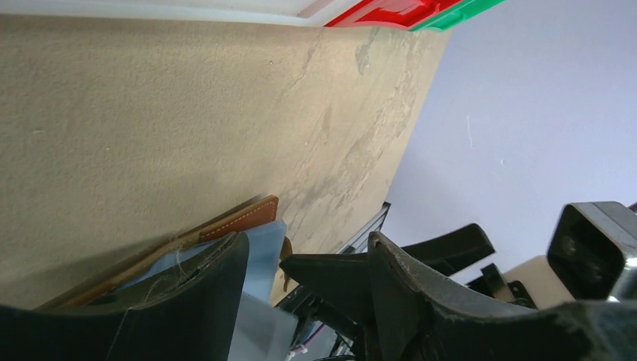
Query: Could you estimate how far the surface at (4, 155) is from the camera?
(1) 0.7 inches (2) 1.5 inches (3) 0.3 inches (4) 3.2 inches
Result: 4
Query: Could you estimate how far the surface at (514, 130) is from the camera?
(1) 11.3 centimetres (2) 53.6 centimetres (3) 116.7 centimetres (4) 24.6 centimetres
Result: 2
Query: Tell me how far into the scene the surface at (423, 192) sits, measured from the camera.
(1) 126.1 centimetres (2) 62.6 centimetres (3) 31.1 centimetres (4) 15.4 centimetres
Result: 2
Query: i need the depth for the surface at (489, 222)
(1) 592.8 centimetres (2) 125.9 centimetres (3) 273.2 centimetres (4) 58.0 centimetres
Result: 4
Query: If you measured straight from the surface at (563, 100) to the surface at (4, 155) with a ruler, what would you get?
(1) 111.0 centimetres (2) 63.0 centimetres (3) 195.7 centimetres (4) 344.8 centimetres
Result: 2
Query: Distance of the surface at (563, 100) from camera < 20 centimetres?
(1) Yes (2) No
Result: 2
